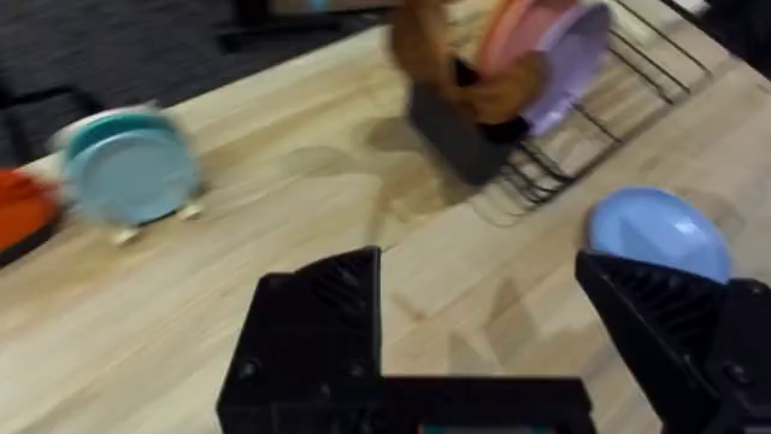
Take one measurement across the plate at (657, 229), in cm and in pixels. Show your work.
Actual span ≈ 17.8 cm
Opposite edges: (590, 211), (728, 245)
Span in pixels = sqrt((728 - 590)^2 + (245 - 211)^2) = 142 px
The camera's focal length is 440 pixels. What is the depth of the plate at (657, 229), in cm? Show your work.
Depth = focal length * actual span / span in pixels = 440 * 17.8 / 142 = 55.2 cm
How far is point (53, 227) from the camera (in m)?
0.472
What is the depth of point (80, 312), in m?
0.438
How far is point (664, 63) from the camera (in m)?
0.731
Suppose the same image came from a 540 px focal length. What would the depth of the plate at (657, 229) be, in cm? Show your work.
Depth = focal length * actual span / span in pixels = 540 * 17.8 / 142 = 67.7 cm
